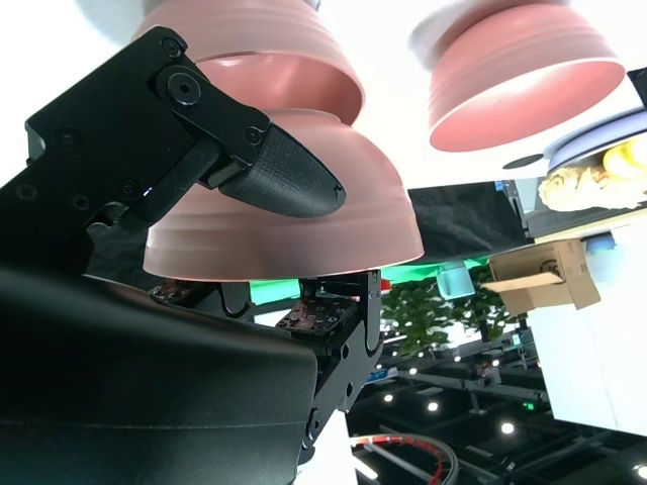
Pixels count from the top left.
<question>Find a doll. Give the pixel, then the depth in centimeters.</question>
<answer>no doll in view</answer>
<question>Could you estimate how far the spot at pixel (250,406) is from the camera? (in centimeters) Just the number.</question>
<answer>7.3</answer>
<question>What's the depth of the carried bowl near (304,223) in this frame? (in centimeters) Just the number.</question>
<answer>11.9</answer>
